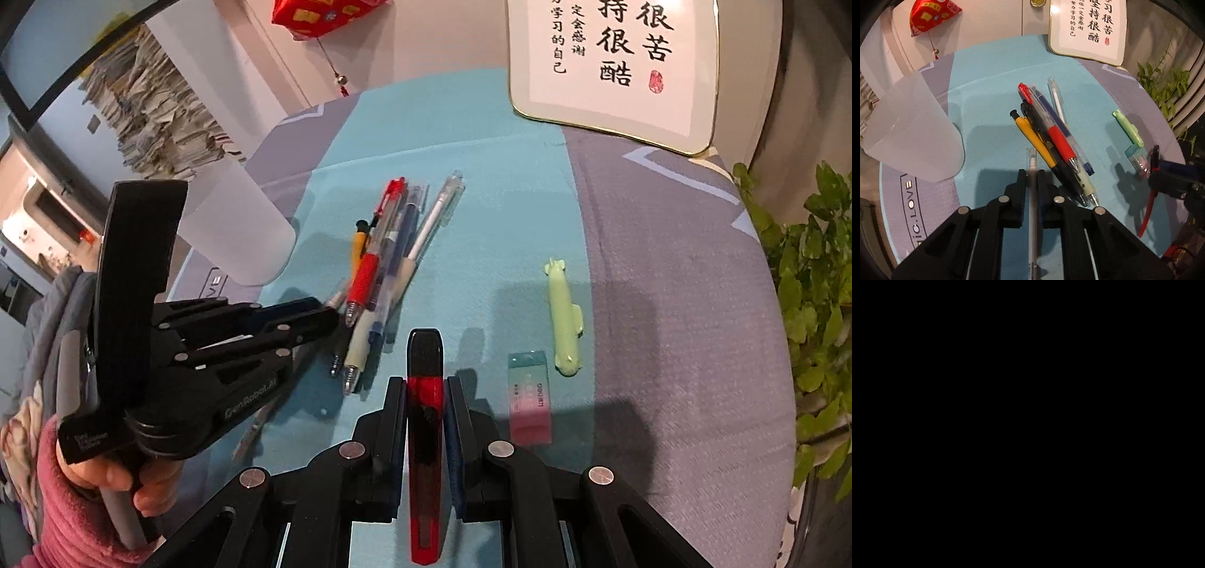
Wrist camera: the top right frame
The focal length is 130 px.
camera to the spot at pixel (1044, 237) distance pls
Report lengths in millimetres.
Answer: 100
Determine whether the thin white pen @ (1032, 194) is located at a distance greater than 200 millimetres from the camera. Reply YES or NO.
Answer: NO.
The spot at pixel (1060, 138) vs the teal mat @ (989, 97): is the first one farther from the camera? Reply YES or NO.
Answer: NO.
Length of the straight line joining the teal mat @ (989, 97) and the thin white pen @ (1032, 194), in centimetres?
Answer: 13.8
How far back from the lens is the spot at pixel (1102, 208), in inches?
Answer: 2.6
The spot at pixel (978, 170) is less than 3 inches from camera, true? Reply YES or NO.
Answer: NO.
